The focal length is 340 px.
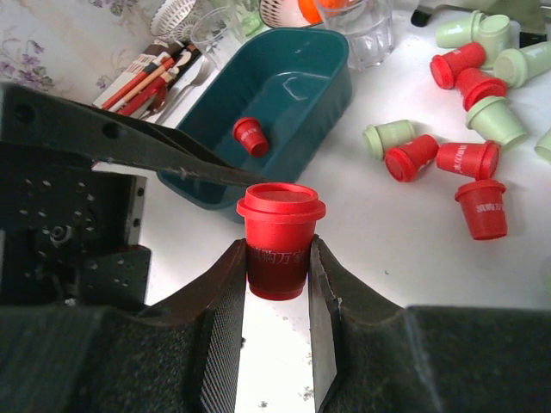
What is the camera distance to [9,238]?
0.511ft

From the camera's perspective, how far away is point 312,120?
0.340 meters

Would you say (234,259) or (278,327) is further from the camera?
(278,327)

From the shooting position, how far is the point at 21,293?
0.163 m

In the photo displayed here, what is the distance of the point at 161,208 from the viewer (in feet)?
1.487

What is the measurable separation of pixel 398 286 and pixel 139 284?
0.201 metres

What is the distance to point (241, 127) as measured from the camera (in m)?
0.410

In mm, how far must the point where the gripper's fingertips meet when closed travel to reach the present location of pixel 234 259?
34

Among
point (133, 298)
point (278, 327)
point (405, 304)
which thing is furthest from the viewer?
point (278, 327)

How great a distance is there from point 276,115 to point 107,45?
45.8 centimetres

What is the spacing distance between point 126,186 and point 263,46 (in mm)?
321

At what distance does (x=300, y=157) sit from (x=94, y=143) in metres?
0.234

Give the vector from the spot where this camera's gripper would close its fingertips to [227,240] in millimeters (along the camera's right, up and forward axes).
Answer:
(-51, -18, 230)

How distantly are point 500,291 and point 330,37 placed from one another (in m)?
0.301

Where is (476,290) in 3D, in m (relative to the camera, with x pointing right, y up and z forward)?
(0.152, -0.063, 0.256)

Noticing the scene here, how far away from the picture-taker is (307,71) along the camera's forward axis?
0.445 meters

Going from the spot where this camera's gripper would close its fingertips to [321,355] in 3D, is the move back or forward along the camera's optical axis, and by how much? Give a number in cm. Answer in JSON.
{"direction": "back", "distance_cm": 6.9}

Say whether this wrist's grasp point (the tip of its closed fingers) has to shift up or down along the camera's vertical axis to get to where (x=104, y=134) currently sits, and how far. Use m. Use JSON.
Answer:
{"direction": "up", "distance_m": 0.051}

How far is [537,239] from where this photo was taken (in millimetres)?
254

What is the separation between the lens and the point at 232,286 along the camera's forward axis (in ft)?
0.317

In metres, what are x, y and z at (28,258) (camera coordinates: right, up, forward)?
(-0.122, -0.024, 0.164)

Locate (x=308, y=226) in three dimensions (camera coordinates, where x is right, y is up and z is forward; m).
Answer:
(0.012, -0.007, 0.135)

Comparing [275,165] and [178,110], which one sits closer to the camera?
[275,165]

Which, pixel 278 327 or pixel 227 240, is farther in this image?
pixel 227 240

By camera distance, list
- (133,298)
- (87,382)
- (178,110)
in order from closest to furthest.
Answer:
(87,382)
(133,298)
(178,110)

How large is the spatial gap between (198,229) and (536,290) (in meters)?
0.328

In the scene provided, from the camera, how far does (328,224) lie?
1.101ft
